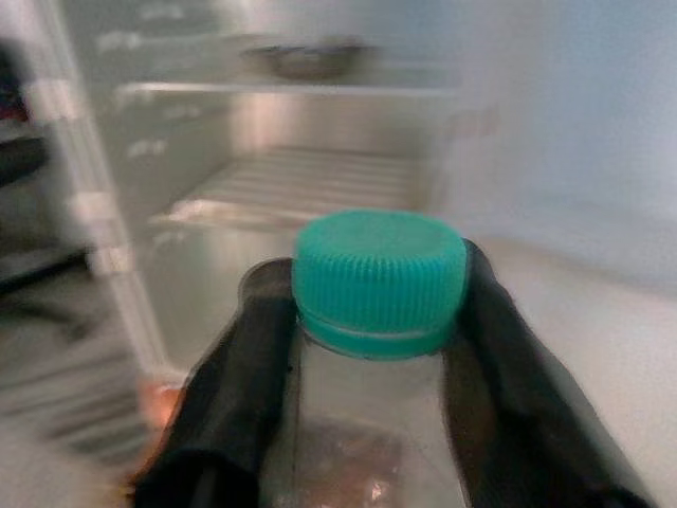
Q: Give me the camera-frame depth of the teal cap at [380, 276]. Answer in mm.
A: Roughly 65 millimetres.
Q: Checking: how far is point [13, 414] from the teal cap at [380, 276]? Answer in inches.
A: Roughly 43.6 inches.
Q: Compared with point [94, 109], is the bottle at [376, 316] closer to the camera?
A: Yes.
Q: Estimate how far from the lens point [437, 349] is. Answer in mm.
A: Roughly 72 millimetres.
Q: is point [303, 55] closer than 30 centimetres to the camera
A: No.
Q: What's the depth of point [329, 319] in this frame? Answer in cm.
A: Roughly 6.9 centimetres.
